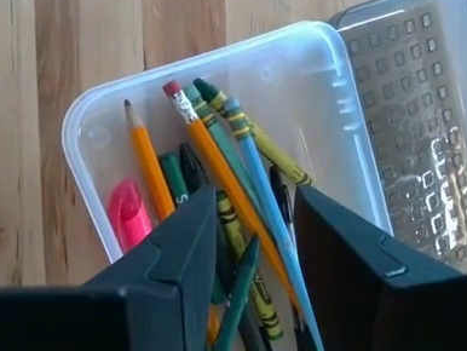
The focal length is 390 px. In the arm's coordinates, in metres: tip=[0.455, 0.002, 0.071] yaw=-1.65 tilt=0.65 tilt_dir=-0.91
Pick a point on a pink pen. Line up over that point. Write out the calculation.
Pink pen: pixel (128, 217)
Where the gripper would land: (164, 186)
Offset right in the picture ≈ -0.016 m
Offset up in the picture ≈ -0.011 m
Picture right, in the arm's axes = (cos(yaw), sin(yaw)) = (cos(-1.65), sin(-1.65)) = (-0.079, -0.997)
Picture up, in the arm's axes = (-sin(yaw), cos(yaw)) = (0.997, -0.079)
Move = offset right · picture right + offset up · picture up = -0.016 · (-0.079, -0.997) + (-0.011) · (0.997, -0.079) = (-0.010, 0.017) m
Target = tip + move = (0.455, 0.002) + (-0.010, 0.017) = (0.445, 0.019) m
Length of the move = √((-0.010)² + 0.017²) = 0.01972 m
Lined up to begin with (within 0.02 m)? 0.01972 < 0.02, so yes
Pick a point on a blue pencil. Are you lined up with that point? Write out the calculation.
Blue pencil: pixel (236, 116)
Where the gripper would land: (164, 186)
Offset right in the picture ≈ 0.033 m
Offset up in the picture ≈ 0.032 m
Picture right, in the arm's axes = (cos(yaw), sin(yaw)) = (cos(-1.65), sin(-1.65)) = (-0.079, -0.997)
Picture up, in the arm's axes = (-sin(yaw), cos(yaw)) = (0.997, -0.079)
Move = offset right · picture right + offset up · picture up = 0.033 · (-0.079, -0.997) + 0.032 · (0.997, -0.079) = (0.029, -0.035) m
Target = tip + move = (0.455, 0.002) + (0.029, -0.035) = (0.484, -0.033) m
Length of the move = √(0.029² + (-0.035)²) = 0.045 m
Lined up (within 0.02 m)? 0.045 ≥ 0.02, so no
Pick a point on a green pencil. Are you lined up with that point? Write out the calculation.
Green pencil: pixel (247, 266)
Where the gripper would land: (164, 186)
Offset right in the picture ≈ 0.039 m
Offset up in the picture ≈ -0.038 m
Picture right, in the arm's axes = (cos(yaw), sin(yaw)) = (cos(-1.65), sin(-1.65)) = (-0.079, -0.997)
Picture up, in the arm's axes = (-sin(yaw), cos(yaw)) = (0.997, -0.079)
Move = offset right · picture right + offset up · picture up = 0.039 · (-0.079, -0.997) + (-0.038) · (0.997, -0.079) = (-0.041, -0.036) m
Target = tip + move = (0.455, 0.002) + (-0.041, -0.036) = (0.414, -0.034) m
Length of the move = √((-0.041)² + (-0.036)²) = 0.055 m
Lined up (within 0.02 m)? 0.055 ≥ 0.02, so no
